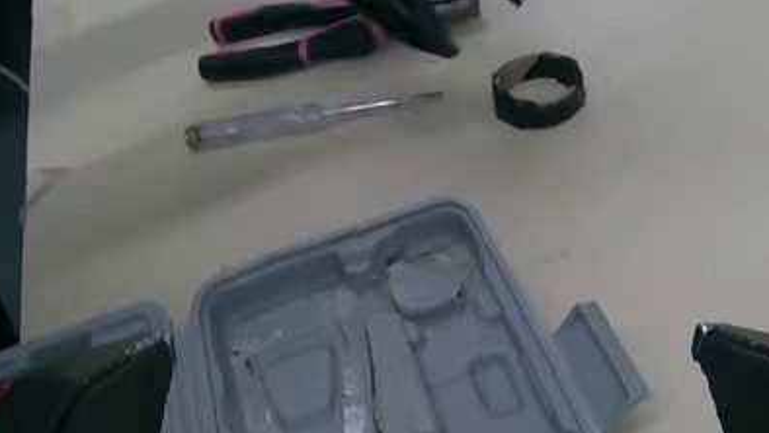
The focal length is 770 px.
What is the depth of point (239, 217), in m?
0.39
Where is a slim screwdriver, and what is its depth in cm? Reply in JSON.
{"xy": [309, 112], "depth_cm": 42.4}
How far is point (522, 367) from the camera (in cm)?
29.6
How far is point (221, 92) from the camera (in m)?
0.47
